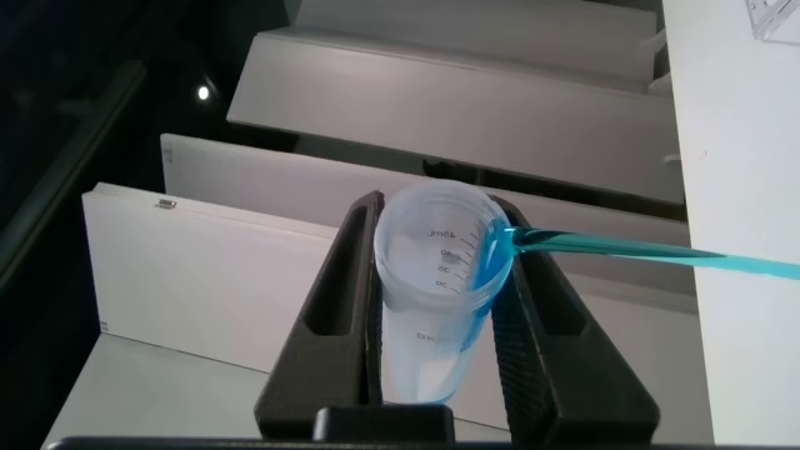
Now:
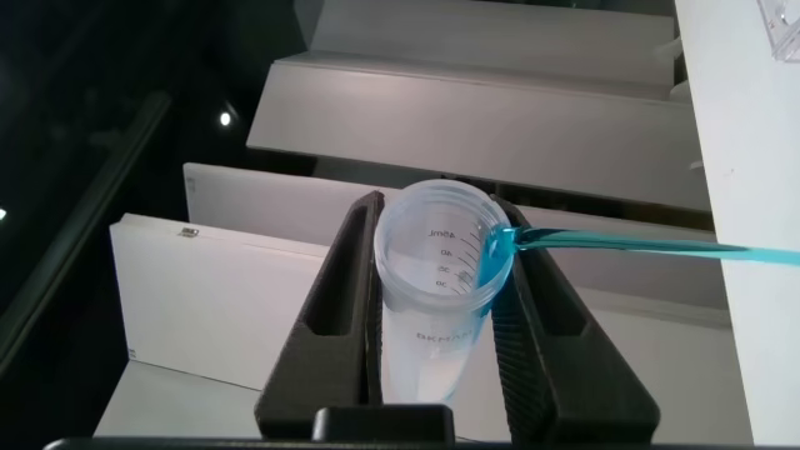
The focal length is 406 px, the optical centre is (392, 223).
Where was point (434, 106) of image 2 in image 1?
[420, 88]
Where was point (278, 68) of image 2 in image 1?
[261, 40]
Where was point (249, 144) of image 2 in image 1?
[229, 118]
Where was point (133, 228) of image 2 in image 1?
[107, 197]
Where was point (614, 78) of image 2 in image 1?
[598, 69]
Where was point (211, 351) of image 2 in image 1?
[188, 326]
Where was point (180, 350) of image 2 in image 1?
[155, 325]
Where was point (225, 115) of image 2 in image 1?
[203, 89]
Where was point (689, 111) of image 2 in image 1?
[668, 106]
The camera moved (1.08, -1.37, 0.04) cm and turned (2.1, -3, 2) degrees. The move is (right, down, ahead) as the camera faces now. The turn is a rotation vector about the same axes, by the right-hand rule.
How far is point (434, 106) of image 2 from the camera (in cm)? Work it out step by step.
Match in image 1: (420, 88)
Lens distortion: small
Without the rotation = (420, 88) rotated by (-2.1, 3, -2) degrees = (437, 102)
Parallax in y = 102 − 106 = -4 px, too small to triangulate
Depth by eye ≈ 162.3 cm
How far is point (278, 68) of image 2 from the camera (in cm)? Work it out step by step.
Match in image 1: (261, 40)
Lens distortion: small
Without the rotation = (261, 40) rotated by (-2.1, 3, -2) degrees = (280, 64)
Parallax in y = 64 − 68 = -4 px, too small to triangulate
Depth by eye ≈ 175.1 cm
